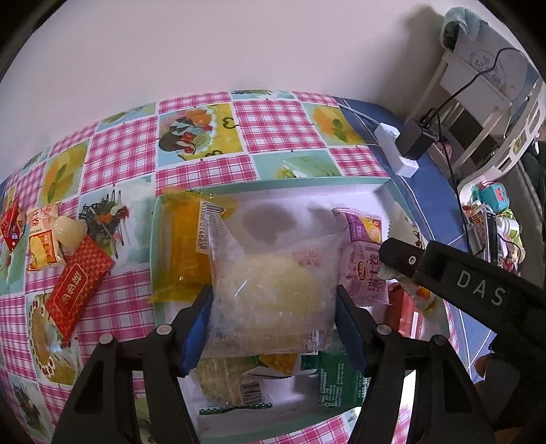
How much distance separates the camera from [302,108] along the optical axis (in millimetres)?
318

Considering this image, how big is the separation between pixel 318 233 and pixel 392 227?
9.3 cm

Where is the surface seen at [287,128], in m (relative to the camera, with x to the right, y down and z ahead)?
(0.023, -0.163, 0.291)

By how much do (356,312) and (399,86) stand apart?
0.590 meters

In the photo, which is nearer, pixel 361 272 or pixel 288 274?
pixel 288 274

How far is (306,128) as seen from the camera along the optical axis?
0.302 m

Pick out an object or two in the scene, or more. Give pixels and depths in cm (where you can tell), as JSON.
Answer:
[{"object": "red packet", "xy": [80, 283]}, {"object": "clear packet", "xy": [270, 294]}, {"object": "yellow packet", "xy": [184, 246], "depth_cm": 14.2}, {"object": "purple packet", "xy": [363, 253], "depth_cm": 17.4}, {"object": "green packet", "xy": [341, 379], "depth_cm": 13.2}, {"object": "pale jelly", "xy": [70, 232]}]

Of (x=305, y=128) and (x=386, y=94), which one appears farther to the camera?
(x=386, y=94)

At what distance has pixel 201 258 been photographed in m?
0.144

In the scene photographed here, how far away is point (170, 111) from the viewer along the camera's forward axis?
0.855 feet

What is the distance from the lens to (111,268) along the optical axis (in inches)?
6.55

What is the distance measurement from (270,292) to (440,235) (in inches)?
12.75

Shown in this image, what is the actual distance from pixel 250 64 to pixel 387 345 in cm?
40.4

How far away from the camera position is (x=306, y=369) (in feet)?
0.426

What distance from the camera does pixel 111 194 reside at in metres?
0.200

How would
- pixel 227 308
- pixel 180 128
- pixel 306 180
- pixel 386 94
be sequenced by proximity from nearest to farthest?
pixel 227 308 < pixel 306 180 < pixel 180 128 < pixel 386 94

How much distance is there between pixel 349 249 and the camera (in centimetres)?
18.3

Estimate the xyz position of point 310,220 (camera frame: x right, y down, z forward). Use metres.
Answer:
(0.042, -0.016, 0.225)
